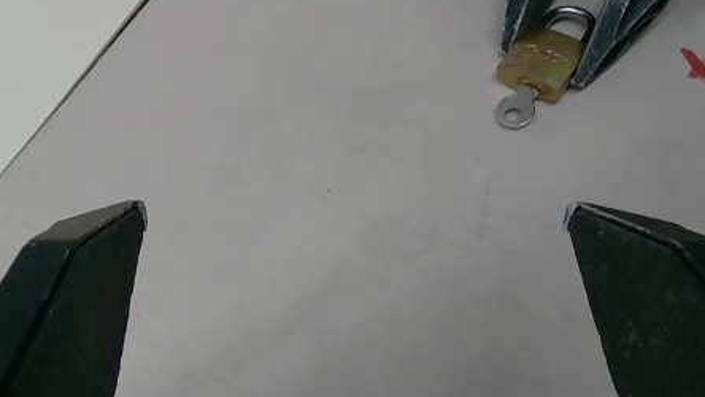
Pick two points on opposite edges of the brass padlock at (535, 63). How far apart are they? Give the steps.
Actual span ≈ 2.3 cm
Endpoints: (510, 51), (569, 80)
Apparent span = √((569 - 510)² + (80 - 51)²) = 66 px
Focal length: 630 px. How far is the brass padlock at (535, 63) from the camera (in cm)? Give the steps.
Distance from the camera = focal length · actual span / apparent span = 630 · 2.3 / 66 = 22.0 cm
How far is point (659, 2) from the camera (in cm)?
21.5
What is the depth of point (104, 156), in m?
0.248
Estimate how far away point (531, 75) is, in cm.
21.7
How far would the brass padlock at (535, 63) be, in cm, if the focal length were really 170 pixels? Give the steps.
Distance from the camera = focal length · actual span / apparent span = 170 · 2.3 / 66 = 5.9 cm
